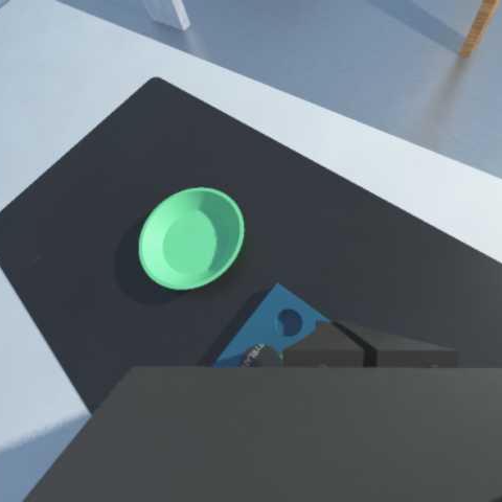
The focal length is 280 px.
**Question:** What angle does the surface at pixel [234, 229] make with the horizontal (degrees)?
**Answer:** 42

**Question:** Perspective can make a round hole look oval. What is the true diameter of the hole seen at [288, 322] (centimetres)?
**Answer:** 2

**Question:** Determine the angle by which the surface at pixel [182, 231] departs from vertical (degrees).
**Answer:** 90

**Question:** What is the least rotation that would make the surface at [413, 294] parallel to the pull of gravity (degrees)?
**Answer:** 90

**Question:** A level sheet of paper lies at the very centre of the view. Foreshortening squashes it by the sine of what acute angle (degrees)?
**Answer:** 64

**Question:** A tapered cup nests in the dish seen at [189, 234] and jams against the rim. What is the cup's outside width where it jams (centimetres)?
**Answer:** 9

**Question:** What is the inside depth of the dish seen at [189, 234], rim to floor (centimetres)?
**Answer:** 1

